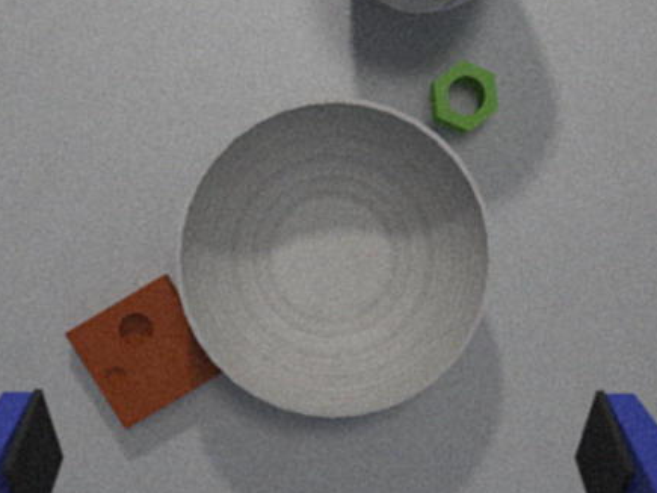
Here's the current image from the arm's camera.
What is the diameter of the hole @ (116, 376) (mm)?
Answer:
13 mm
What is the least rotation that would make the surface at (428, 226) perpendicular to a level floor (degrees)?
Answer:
46°
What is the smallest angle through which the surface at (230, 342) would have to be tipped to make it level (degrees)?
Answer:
63°
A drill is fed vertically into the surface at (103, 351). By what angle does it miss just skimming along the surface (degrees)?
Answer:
90°
